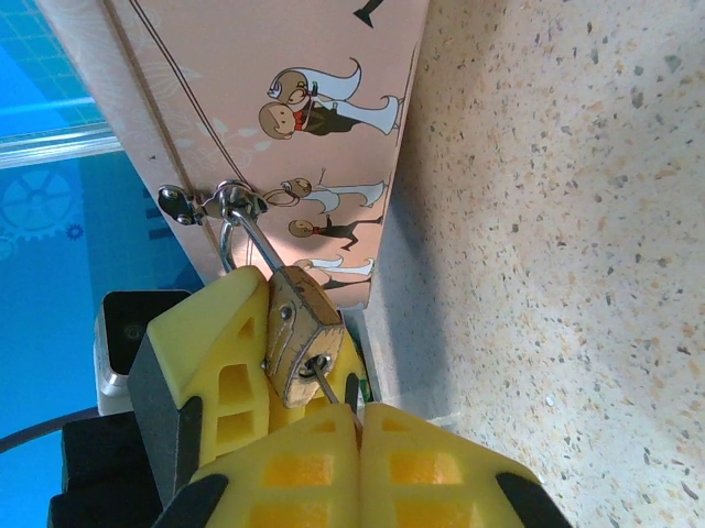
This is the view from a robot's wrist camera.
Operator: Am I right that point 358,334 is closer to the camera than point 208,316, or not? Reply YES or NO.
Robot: NO
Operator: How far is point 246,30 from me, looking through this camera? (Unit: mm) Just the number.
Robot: 104
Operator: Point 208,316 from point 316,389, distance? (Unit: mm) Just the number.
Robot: 36
